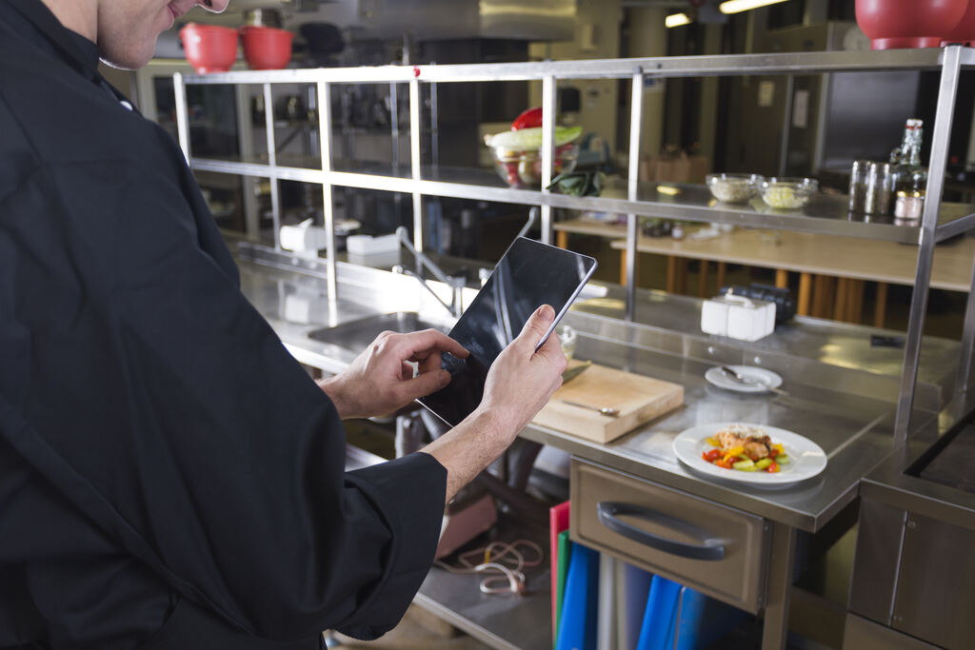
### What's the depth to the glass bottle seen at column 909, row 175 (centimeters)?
275

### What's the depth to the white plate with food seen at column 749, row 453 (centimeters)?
266

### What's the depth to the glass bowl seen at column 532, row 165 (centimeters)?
340

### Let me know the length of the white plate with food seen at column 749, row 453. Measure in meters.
0.31

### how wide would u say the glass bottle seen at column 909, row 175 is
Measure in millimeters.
71

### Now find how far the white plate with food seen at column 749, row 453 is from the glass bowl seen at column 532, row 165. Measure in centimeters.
109

